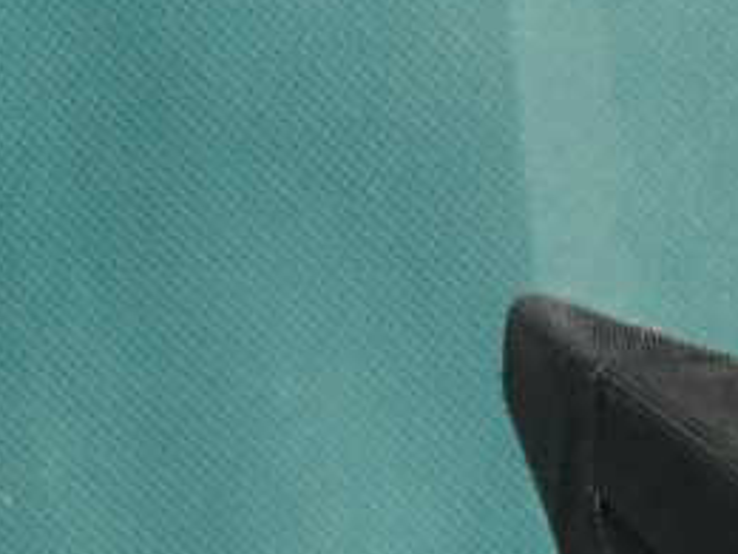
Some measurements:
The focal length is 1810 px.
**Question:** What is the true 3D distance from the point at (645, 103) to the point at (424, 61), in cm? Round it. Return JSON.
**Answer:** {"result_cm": 3}

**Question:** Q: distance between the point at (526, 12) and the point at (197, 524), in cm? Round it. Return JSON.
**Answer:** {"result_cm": 8}

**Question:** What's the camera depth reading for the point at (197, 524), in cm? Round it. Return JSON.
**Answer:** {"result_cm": 23}

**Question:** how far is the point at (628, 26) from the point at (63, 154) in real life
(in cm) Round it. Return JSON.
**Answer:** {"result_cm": 7}

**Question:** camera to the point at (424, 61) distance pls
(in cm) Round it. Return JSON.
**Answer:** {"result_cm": 23}

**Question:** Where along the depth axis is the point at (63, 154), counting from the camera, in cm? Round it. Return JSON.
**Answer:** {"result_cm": 23}

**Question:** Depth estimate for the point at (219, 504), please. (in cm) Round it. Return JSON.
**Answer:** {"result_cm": 23}

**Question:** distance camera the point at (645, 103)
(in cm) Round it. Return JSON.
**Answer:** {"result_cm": 24}

